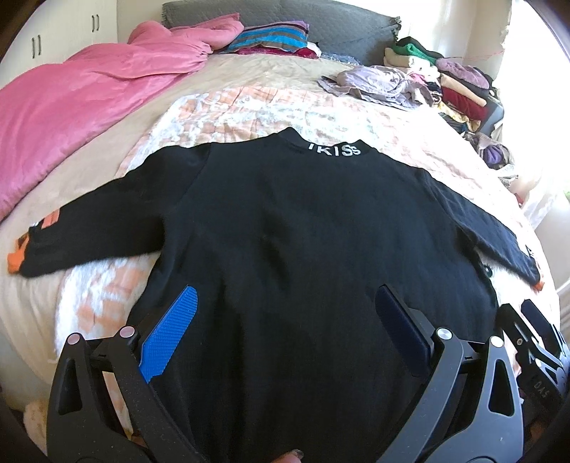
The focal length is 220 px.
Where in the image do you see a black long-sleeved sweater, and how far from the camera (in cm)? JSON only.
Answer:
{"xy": [303, 232], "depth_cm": 22.1}

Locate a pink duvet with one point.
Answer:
(78, 100)

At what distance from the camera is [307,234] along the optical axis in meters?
0.221

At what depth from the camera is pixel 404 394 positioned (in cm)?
12.9

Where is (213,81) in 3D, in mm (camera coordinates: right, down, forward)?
(-258, -529, 636)

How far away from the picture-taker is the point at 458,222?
10.27 inches

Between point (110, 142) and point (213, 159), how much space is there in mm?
308

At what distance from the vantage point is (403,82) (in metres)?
0.674

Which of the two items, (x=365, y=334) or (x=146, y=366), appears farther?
(x=365, y=334)

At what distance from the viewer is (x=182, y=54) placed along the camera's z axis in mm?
636

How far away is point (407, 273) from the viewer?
0.201 m

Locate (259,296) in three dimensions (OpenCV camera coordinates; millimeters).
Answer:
(-20, 55, 168)

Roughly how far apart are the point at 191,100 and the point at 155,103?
0.206m

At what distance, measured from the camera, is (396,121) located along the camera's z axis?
0.524 m

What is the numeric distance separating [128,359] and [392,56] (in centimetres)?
217.2

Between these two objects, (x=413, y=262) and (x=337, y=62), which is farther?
(x=337, y=62)

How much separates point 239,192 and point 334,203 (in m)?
0.111

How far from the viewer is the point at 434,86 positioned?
1.108 metres

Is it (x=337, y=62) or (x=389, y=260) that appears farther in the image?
(x=337, y=62)
